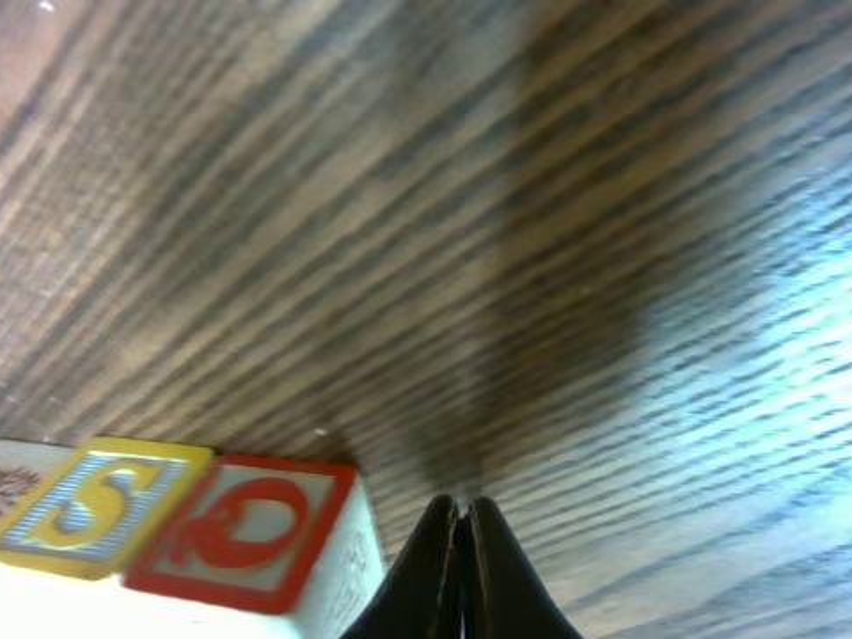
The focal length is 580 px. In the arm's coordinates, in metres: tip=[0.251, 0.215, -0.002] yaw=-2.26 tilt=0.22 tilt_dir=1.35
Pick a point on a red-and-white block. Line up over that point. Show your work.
Red-and-white block: at (261, 551)
Where the gripper would land: (468, 490)
Offset right in the image ≈ -0.029 m
Offset up in the image ≈ 0.001 m
Image right, in the arm's axes = (cos(yaw), sin(yaw)) = (cos(-2.26), sin(-2.26)) = (-0.636, -0.772)
Image up, in the arm's axes = (-sin(yaw), cos(yaw)) = (0.772, -0.636)
Move = offset right × image right + offset up × image up = -0.029 × (-0.636, -0.772) + 0.001 × (0.772, -0.636) = (0.019, 0.022) m
New position = tip + move = (0.251, 0.215) + (0.019, 0.022) = (0.270, 0.237) m
Distance to move = √(0.019² + 0.022²) = 0.029 m
Lined up already (within 0.02 m)? 0.029 ≥ 0.02, so no
